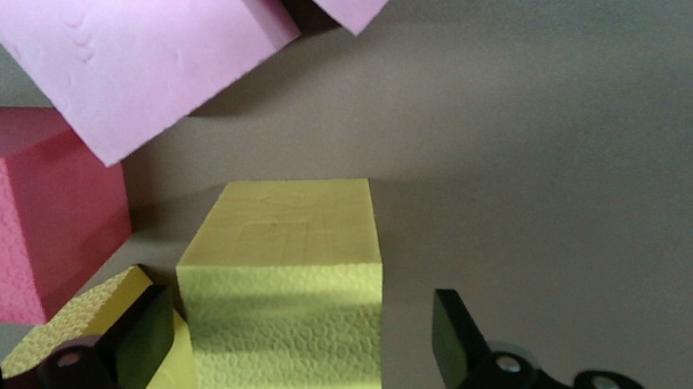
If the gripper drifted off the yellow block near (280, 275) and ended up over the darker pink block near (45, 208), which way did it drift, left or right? left
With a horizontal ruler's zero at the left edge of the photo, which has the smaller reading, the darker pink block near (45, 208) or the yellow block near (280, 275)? the darker pink block
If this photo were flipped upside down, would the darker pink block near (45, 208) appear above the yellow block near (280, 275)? no
